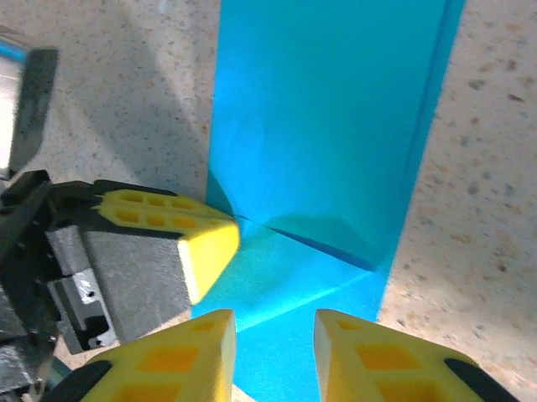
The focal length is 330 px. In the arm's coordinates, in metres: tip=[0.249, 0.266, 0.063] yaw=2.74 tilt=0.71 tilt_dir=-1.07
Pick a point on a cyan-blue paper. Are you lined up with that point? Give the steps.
Cyan-blue paper: at (327, 87)
Spot straight below the gripper: (346, 281)
Offset right in the picture ≈ -0.006 m
Offset up in the picture ≈ 0.081 m
Picture right, in the arm's axes = (cos(yaw), sin(yaw)) = (cos(2.74), sin(2.74)) = (-0.920, 0.391)
Picture up, in the arm's axes = (-sin(yaw), cos(yaw)) = (-0.391, -0.920)
Move = offset right × picture right + offset up × picture up = -0.006 × (-0.920, 0.391) + 0.081 × (-0.391, -0.920) = (-0.026, -0.077) m
New position = tip + move = (0.249, 0.266) + (-0.026, -0.077) = (0.223, 0.189) m
Distance to move = √((-0.026)² + (-0.077)²) = 0.081 m
Lined up (within 0.02 m)? 0.081 ≥ 0.02, so no
